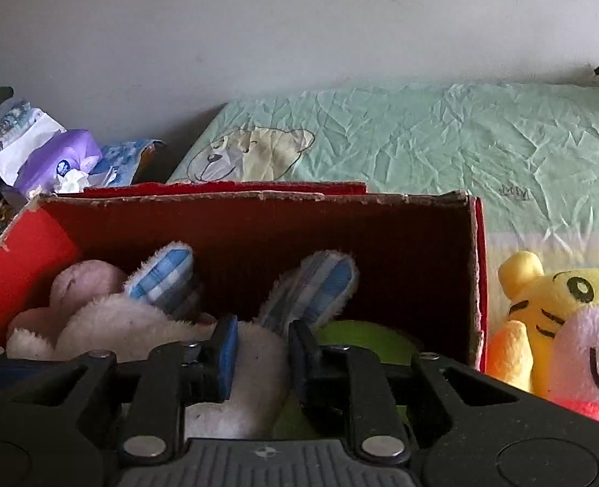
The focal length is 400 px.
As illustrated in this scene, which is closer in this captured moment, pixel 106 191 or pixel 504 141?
pixel 106 191

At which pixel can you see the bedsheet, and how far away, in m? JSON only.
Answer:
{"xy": [431, 132], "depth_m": 0.426}

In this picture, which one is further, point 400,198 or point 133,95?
point 133,95

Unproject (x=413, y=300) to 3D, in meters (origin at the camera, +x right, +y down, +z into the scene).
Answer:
(0.061, 0.031, 0.211)

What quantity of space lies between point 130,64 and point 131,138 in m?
0.158

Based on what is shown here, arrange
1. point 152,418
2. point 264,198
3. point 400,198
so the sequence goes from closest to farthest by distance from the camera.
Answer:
1. point 152,418
2. point 400,198
3. point 264,198

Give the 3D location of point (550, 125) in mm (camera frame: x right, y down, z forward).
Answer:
(292, -131, 389)

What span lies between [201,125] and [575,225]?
570mm

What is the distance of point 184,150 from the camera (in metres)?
0.694

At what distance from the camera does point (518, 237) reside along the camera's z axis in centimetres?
30.0

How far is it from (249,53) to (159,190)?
403mm

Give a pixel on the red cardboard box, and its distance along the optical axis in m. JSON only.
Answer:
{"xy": [252, 208], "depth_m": 0.202}

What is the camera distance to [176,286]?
0.228 meters

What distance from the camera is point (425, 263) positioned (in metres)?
0.191

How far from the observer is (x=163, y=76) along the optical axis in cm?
59.3

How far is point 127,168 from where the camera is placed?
54.3cm

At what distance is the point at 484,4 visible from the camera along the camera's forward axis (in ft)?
1.347

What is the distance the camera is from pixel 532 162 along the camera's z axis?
357 millimetres

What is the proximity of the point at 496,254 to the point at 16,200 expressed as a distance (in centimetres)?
60.2
